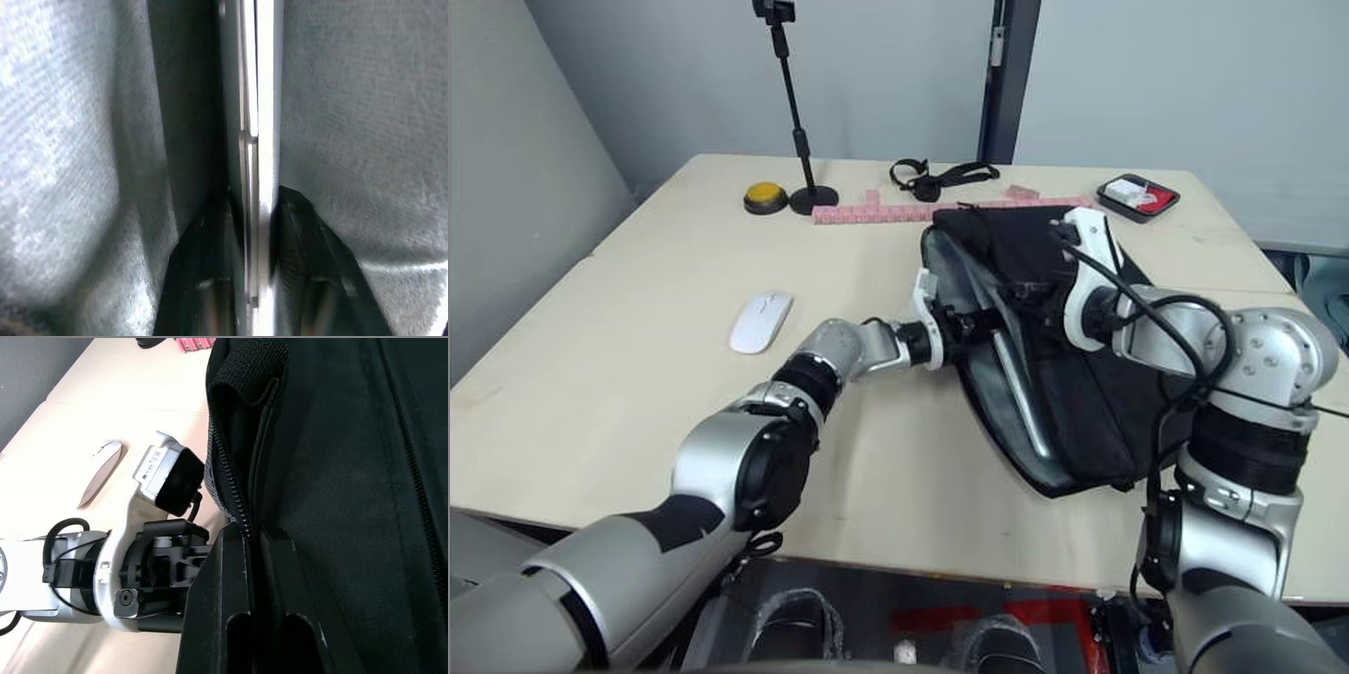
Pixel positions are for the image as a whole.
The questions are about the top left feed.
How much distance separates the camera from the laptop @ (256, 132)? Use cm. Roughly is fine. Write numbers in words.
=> seven centimetres
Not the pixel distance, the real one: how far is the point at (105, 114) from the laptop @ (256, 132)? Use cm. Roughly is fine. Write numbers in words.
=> four centimetres
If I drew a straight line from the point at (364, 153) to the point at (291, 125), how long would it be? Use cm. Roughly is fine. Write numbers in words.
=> two centimetres
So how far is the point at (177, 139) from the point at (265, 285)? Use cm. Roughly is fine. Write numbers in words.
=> six centimetres
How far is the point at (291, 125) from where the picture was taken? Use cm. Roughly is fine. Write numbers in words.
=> nine centimetres
